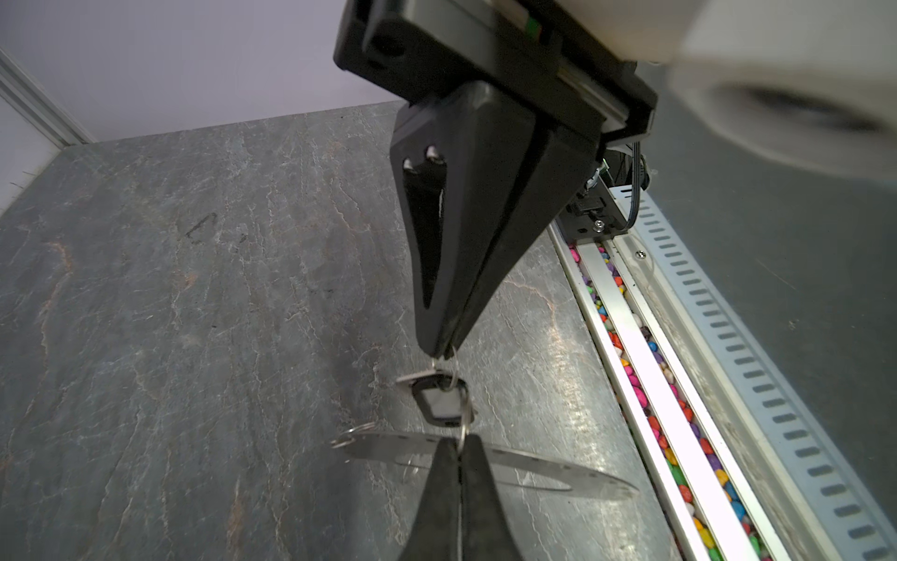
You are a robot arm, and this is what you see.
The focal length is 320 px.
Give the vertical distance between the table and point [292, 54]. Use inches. Its height is 2.5 in.
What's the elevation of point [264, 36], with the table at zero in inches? It's 3.4 in up.
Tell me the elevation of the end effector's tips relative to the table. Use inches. The tips are 6.3 in up.
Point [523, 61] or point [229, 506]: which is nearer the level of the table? Point [229, 506] is lower.
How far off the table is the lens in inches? It's 10.5 in up.
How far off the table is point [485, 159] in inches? Its height is 8.5 in.
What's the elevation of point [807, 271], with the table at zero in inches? Its height is 0.0 in.
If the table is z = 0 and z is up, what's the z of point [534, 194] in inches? It's 8.0 in up.
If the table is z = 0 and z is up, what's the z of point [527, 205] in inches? It's 7.9 in up.
